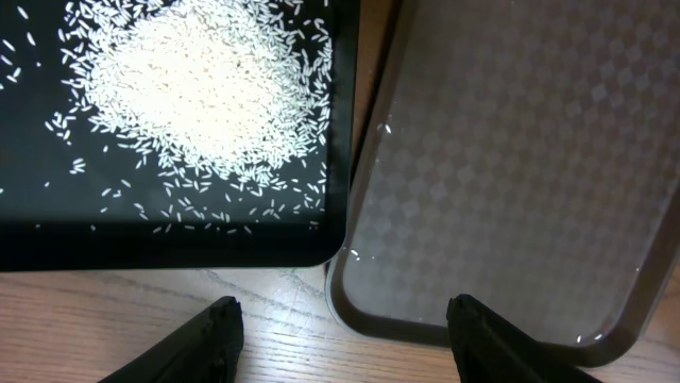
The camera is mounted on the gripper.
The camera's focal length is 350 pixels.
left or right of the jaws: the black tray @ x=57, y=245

left

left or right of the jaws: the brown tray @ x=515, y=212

right

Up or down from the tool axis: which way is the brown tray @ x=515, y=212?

down

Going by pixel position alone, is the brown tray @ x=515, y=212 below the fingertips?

no

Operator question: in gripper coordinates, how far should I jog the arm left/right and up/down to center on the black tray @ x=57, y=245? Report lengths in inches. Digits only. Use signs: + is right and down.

(-7.3, 2.2)

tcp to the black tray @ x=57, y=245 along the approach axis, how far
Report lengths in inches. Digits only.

4.5

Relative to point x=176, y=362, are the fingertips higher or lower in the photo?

higher

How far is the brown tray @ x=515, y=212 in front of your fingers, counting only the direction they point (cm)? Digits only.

17.4

